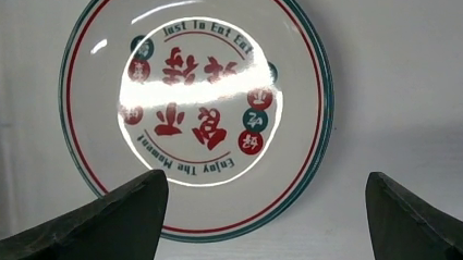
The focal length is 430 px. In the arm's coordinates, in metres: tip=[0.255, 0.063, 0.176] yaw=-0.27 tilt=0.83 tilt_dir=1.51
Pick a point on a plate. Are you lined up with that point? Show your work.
Plate: pixel (197, 79)
Where the gripper would land if lowered vertically: (319, 141)
Offset right in the picture ≈ -0.092 m
Offset up in the picture ≈ 0.042 m
Picture right, in the arm's axes = (cos(yaw), sin(yaw)) = (cos(-0.27), sin(-0.27)) = (0.964, -0.267)
Picture up, in the arm's axes = (-sin(yaw), cos(yaw)) = (0.267, 0.964)
Move = offset right × picture right + offset up × picture up = -0.092 × (0.964, -0.267) + 0.042 × (0.267, 0.964) = (-0.077, 0.065) m
Goal = tip + move = (0.255, 0.063) + (-0.077, 0.065) = (0.178, 0.128) m
Length of the move = √((-0.077)² + 0.065²) = 0.101 m
Lined up (within 0.02 m)? 0.101 ≥ 0.02, so no
